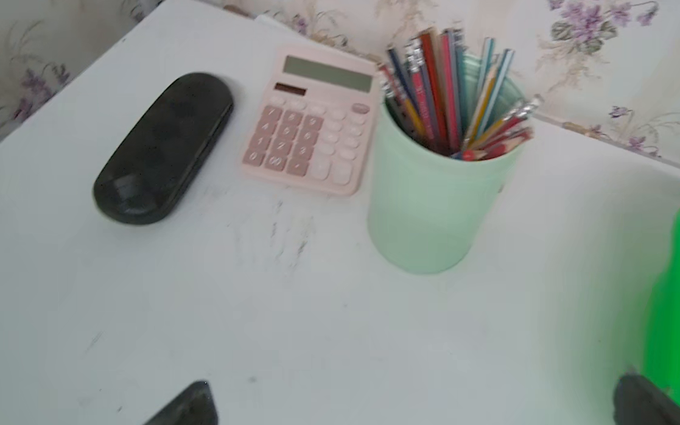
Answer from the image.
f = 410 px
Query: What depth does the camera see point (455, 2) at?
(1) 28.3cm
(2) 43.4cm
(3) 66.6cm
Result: (2)
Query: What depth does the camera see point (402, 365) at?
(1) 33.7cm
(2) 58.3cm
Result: (1)
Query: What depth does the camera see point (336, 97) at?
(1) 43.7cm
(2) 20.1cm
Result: (1)
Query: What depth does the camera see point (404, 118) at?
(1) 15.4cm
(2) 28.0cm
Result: (2)
